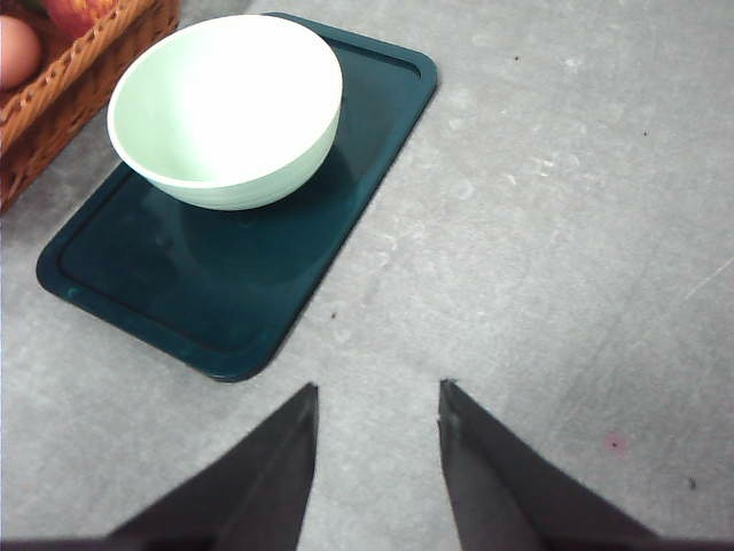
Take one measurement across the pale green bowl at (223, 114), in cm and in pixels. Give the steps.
Physical size ≈ 12.7 cm
Opposite edges: (108, 112), (338, 112)
Size in the image = 338 - 108 = 230 px
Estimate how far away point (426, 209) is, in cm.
32.6
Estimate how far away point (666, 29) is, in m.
0.390
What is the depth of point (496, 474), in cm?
8.2
